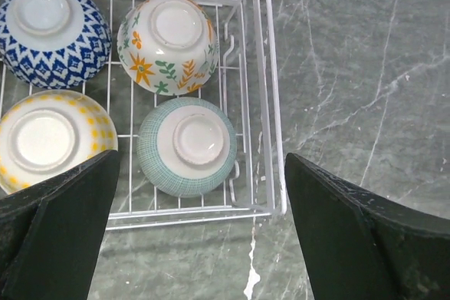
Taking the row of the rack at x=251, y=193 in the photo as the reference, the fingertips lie above it.
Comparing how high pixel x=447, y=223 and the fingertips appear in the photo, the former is lower.
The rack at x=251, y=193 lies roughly 26.0 cm from the fingertips.
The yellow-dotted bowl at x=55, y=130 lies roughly 17.5 cm from the fingertips.
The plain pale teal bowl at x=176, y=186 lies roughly 15.3 cm from the fingertips.
